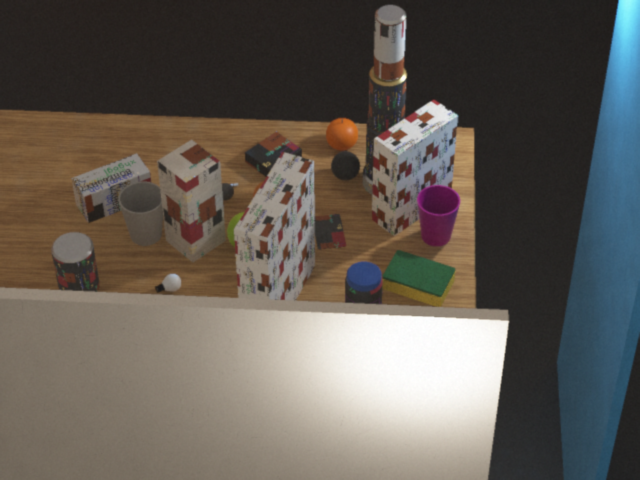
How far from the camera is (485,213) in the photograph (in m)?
3.895

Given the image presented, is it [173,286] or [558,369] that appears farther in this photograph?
[558,369]

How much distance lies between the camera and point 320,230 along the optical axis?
9.286ft

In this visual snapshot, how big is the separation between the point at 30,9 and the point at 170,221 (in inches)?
76.60

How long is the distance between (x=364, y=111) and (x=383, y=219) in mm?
1390

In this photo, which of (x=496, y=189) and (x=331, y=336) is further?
(x=496, y=189)

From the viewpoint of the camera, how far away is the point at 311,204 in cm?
263.6

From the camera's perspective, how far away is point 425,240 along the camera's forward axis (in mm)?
2801

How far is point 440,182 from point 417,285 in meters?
0.242

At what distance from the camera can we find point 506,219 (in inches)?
152.74

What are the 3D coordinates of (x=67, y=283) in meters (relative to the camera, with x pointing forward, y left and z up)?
(2.674, 0.447, -0.077)

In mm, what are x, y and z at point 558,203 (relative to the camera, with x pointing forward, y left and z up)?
(3919, -618, 95)

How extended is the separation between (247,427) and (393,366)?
271mm

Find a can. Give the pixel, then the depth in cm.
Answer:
(75, 263), 263.6 cm

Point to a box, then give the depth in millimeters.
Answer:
(278, 233), 2501 millimeters

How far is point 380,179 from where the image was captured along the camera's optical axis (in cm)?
275.4

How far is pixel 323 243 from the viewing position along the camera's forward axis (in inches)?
110.51

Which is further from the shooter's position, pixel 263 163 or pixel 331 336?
pixel 263 163

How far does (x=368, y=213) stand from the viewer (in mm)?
2862
